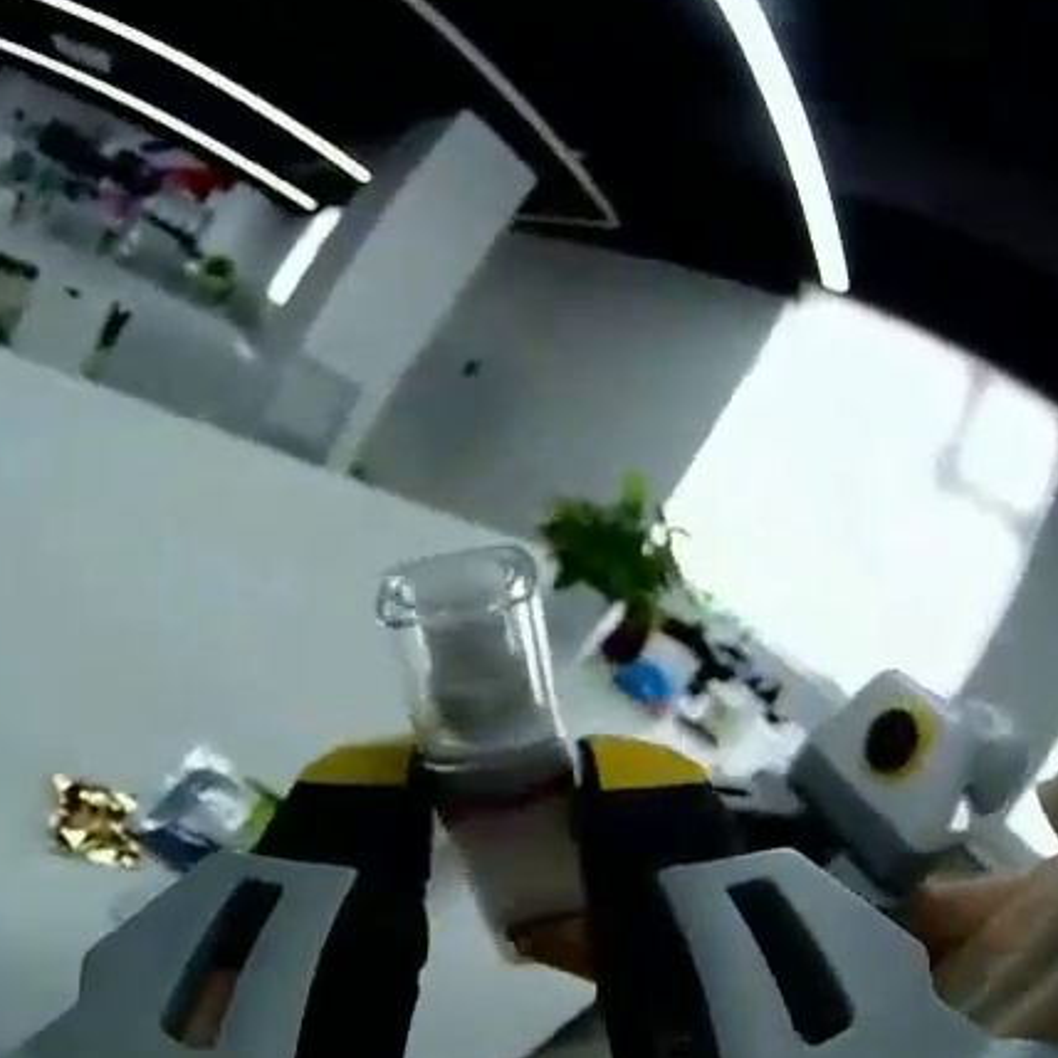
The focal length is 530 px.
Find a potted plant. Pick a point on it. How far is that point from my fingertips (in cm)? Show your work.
Where the fingertips would meet: at (475, 714), depth ≈ 12.4 cm
Potted plant: at (614, 547), depth ≈ 108.8 cm
Ahead = object depth - fingertip depth = 108.8 - 12.4 = 96.4 cm
Right of the fingertips ≈ 27.4 cm
Down from the fingertips ≈ 2.4 cm
Total distance = √(ahead² + right² + down²) = √(96.4² + 27.4² + 2.4²) = 100.2 cm
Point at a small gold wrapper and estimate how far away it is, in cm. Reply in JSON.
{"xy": [92, 812], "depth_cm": 22.7}
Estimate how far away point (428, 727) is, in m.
0.087
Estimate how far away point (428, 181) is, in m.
2.378
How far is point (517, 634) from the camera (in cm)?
8.0
